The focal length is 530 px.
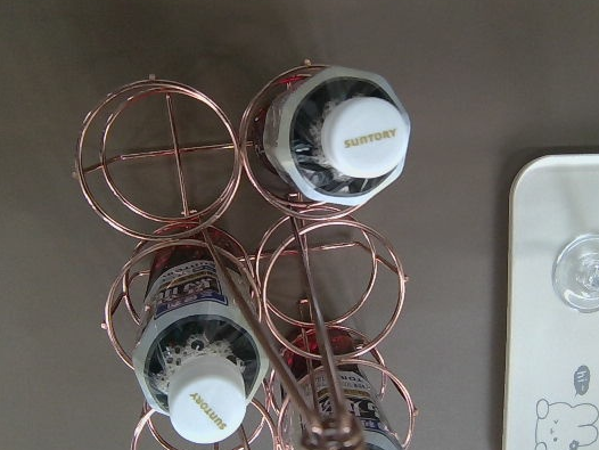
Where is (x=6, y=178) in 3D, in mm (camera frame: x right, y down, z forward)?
(-213, -34, 387)

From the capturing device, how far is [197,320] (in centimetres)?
25.6

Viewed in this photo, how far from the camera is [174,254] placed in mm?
358

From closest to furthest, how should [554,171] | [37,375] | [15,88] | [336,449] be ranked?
[336,449], [15,88], [37,375], [554,171]

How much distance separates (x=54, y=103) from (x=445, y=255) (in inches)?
12.82

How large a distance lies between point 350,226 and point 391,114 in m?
0.203

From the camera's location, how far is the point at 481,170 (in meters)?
0.435

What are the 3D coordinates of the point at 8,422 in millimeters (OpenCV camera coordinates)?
(-225, 152, 412)

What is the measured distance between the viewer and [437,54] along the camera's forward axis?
0.417 meters

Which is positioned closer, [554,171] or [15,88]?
[15,88]

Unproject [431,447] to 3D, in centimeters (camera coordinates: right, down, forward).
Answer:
(11.6, 19.5, 46.4)

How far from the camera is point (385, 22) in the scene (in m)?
0.408

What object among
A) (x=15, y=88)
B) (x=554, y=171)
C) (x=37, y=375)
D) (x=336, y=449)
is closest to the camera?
(x=336, y=449)

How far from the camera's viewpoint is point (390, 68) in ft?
1.357

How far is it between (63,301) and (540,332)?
15.60 inches

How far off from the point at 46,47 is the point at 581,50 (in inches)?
16.39

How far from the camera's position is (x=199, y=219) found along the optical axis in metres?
0.407

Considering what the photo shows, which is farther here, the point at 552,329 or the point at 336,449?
the point at 552,329

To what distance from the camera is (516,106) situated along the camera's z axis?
1.415 feet

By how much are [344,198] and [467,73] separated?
0.724 ft

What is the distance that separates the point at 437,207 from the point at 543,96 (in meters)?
0.127

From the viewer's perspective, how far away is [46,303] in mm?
403
